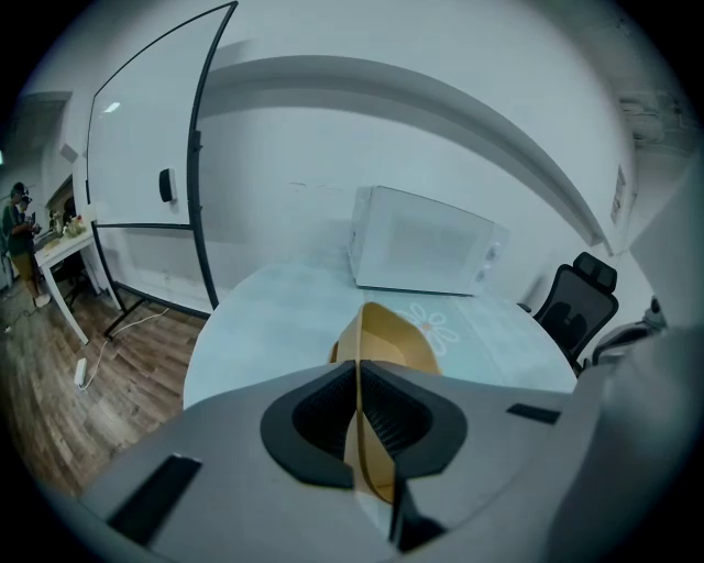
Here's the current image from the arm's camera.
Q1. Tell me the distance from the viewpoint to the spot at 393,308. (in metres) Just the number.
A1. 0.391

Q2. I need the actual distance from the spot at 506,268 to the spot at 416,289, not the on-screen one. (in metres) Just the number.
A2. 0.928

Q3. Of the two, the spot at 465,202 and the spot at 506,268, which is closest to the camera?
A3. spot at 465,202

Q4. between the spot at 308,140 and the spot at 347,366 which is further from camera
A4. spot at 308,140

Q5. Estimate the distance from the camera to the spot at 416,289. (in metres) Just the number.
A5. 0.454

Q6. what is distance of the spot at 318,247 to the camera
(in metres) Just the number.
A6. 0.786

